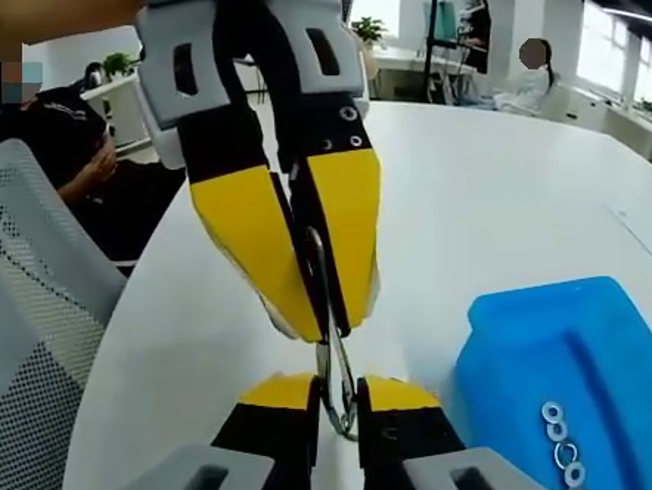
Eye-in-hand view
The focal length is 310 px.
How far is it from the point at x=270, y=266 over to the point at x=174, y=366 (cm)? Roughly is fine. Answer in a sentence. The real-world distance between the point at x=270, y=266 and the point at x=174, y=366 is approximately 14cm.
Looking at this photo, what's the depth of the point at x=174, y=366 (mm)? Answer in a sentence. Measured from the camera, the point at x=174, y=366 is 168mm away.
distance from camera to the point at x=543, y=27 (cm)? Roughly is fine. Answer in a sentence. From the lens, the point at x=543, y=27 is about 238cm away.
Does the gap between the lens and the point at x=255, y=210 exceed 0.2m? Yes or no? No
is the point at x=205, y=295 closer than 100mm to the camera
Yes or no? No
